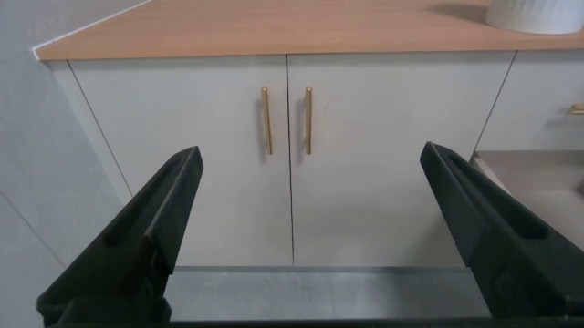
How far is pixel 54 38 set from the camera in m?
0.554

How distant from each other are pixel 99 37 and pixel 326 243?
74.1 cm

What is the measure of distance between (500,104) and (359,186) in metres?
0.332

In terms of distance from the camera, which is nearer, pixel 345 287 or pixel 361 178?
pixel 361 178

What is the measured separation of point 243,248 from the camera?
88.2cm

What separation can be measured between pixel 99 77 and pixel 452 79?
2.169 feet

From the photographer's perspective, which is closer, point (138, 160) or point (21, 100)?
point (21, 100)

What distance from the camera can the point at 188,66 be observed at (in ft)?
1.744

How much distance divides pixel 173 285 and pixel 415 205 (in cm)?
83.4

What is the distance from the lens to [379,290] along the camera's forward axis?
0.984 m

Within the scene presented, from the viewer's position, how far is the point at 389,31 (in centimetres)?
56.4

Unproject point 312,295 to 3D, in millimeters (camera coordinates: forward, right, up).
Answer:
(979, 72, -428)

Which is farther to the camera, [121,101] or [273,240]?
[273,240]

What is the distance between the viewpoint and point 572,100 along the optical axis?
1.861 feet

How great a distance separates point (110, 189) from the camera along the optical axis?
0.718 m

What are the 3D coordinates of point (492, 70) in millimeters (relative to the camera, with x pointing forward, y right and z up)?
(525, 365, 177)

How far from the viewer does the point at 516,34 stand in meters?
0.510

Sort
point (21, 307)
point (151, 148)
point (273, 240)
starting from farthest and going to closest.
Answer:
point (273, 240) → point (151, 148) → point (21, 307)

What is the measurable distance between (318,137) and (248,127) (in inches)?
5.85

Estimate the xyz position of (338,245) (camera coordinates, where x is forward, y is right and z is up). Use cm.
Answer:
(86.6, 13.8, -22.9)

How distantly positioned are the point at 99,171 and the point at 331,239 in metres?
0.619

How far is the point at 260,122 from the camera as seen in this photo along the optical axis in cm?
60.6

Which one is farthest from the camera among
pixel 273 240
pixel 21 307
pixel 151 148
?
pixel 273 240
